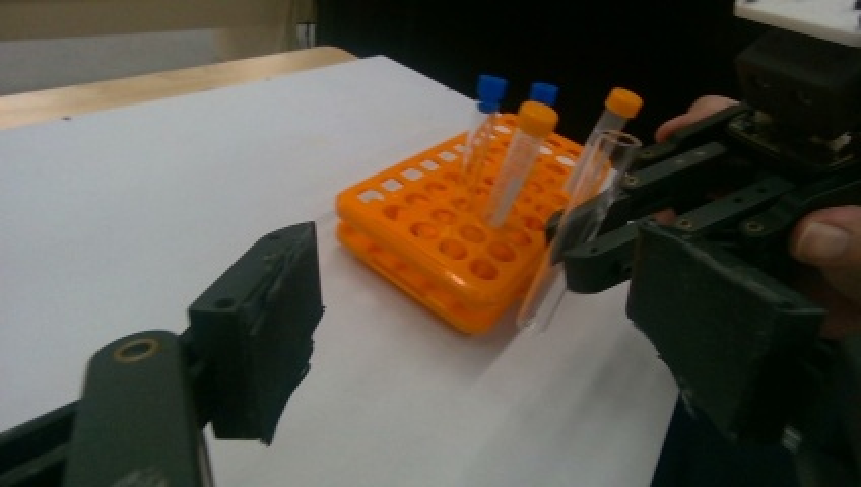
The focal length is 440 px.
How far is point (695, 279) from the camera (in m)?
0.078
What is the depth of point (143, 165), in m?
0.343
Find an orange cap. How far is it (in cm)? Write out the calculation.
Pixel: (537, 116)
Edges: (518, 113), (554, 125)
Span in pixels = sqrt((554 - 518)^2 + (125 - 113)^2) = 38 px
Real span ≈ 2.1 cm
Distance = focal length * real span / span in pixels = 440 * 2.1 / 38 = 24.3 cm
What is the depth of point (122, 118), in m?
0.384
